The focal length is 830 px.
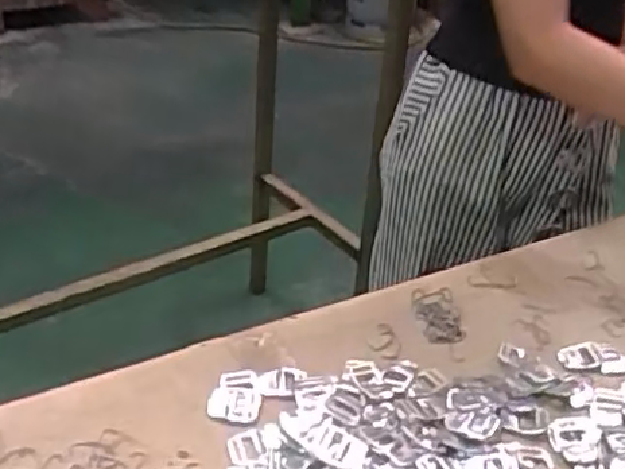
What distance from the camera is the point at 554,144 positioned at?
105.3cm

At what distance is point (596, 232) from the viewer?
0.926 meters

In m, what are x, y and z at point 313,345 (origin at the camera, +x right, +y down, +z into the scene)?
(0.001, 0.096, 0.718)

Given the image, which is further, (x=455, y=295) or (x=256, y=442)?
(x=455, y=295)

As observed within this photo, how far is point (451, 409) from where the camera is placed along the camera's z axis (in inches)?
25.85

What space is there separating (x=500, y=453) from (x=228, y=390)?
0.214 metres

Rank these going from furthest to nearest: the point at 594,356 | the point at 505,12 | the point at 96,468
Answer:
1. the point at 505,12
2. the point at 594,356
3. the point at 96,468

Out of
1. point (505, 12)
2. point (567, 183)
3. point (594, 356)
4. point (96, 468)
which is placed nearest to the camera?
point (96, 468)

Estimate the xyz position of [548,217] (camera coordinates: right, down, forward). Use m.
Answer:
(0.323, -0.023, 1.123)

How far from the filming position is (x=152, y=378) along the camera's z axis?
667mm

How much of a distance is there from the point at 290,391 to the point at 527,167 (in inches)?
22.86

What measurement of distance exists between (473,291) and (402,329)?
102 mm

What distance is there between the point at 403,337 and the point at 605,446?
0.195 m

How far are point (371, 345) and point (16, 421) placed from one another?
293 millimetres

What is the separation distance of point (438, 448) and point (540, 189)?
58.7cm

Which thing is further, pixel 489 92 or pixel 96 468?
pixel 489 92

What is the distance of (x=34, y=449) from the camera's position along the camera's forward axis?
598mm

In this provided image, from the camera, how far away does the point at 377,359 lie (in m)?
0.710

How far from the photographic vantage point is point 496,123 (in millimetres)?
1070

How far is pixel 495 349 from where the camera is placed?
738 millimetres

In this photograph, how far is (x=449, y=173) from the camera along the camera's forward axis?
1.169 m

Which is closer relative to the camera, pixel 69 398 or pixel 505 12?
pixel 69 398

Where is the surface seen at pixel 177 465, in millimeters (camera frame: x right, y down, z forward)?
(-96, 164, 595)
